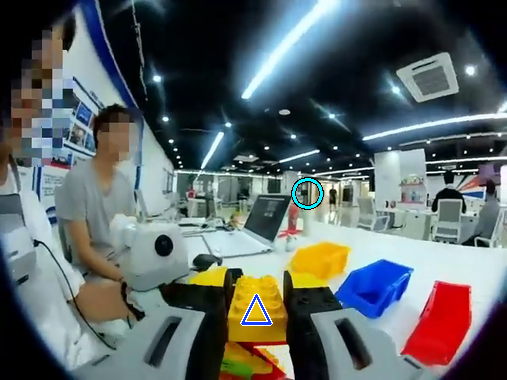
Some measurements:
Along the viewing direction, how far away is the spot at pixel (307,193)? 4.91 metres
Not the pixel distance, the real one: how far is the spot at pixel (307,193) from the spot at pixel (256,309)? 5.08 metres
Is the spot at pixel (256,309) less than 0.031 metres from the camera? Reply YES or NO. NO
